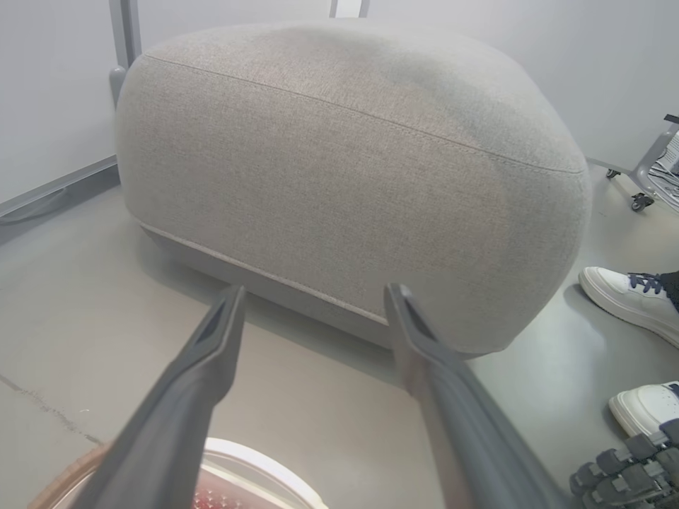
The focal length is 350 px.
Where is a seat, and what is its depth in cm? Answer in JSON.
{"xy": [349, 170], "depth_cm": 32.2}
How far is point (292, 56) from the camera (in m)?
0.357
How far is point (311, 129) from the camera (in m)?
0.322
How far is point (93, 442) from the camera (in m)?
0.353
